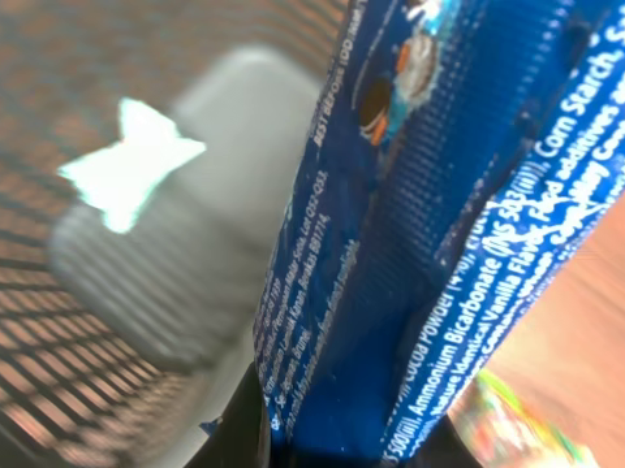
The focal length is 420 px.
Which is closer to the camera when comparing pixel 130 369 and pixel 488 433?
pixel 130 369

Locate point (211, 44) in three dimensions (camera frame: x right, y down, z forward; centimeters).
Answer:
(-11.3, -21.3, 47.8)

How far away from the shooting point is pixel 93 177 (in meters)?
0.44

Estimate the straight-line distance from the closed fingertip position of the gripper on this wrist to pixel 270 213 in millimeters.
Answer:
390

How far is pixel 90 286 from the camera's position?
44.6cm

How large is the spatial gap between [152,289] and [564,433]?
0.49 metres

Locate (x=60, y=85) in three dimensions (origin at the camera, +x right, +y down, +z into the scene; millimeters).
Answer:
(-213, -126, 364)

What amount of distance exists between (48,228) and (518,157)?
1.631 feet

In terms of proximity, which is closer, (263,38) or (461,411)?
(461,411)

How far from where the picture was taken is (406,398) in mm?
57

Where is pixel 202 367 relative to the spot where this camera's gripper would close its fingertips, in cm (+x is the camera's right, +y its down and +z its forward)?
(-11.5, 10.2, 34.0)

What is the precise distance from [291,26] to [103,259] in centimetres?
33.8

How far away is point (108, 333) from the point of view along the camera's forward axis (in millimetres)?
410

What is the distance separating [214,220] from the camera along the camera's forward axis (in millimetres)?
473

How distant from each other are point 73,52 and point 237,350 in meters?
0.31

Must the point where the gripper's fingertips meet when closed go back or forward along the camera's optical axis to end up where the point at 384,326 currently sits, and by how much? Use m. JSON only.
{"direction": "back", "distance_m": 0.037}

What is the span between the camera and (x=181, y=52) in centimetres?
45.6

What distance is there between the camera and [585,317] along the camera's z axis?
0.51m

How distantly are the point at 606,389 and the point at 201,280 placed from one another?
490 millimetres

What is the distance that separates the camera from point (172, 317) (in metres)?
0.45

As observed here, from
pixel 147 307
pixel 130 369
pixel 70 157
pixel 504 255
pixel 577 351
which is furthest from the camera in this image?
pixel 577 351

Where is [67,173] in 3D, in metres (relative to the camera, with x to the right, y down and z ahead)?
(-0.242, -0.060, 0.424)

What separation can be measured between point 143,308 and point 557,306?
482 millimetres

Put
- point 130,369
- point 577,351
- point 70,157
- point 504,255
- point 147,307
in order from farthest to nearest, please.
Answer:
point 577,351 → point 147,307 → point 70,157 → point 130,369 → point 504,255

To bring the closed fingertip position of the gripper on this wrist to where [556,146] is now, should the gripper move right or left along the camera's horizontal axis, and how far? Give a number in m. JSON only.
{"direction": "right", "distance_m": 0.023}

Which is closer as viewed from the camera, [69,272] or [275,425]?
[275,425]

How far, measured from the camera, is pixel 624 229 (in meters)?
0.54
